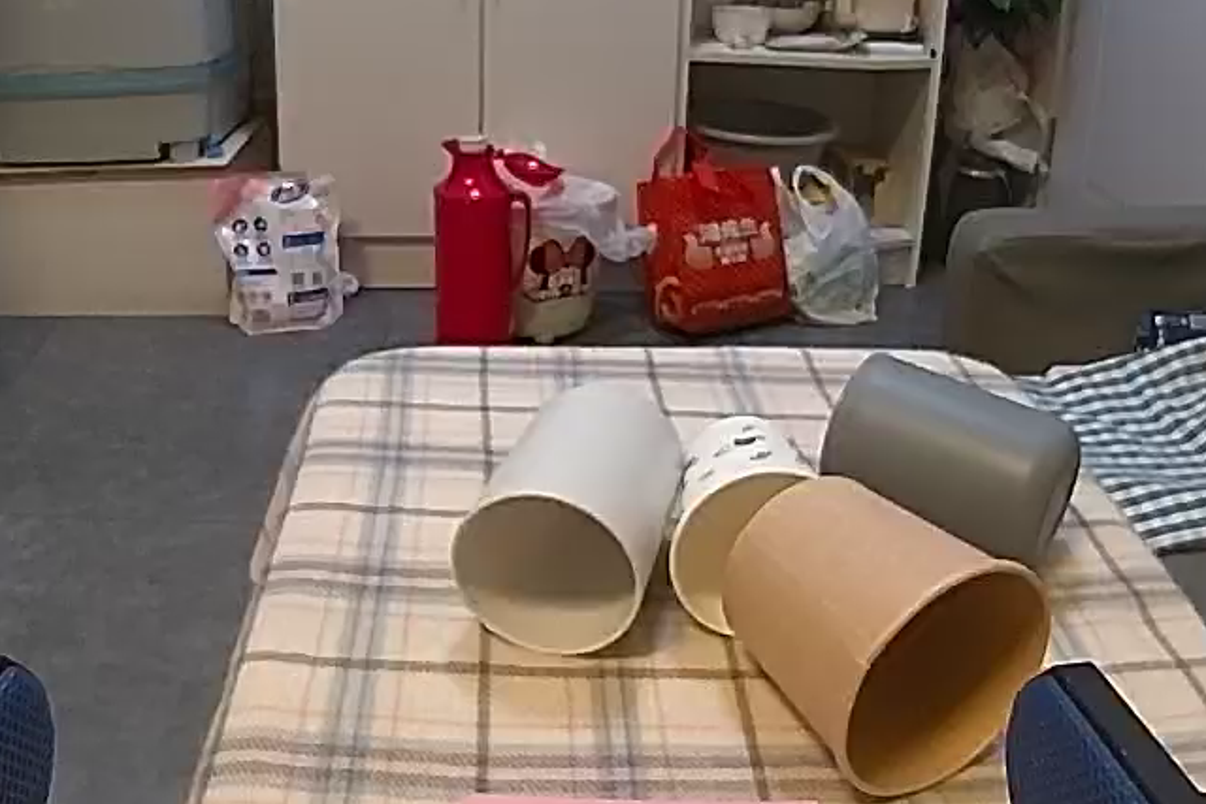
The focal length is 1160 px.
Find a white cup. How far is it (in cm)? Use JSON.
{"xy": [564, 541], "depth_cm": 42.2}
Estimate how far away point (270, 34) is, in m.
2.06
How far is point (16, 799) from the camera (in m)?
0.10
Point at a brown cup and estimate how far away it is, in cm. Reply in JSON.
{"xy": [835, 633], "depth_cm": 33.8}
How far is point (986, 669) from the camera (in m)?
0.38
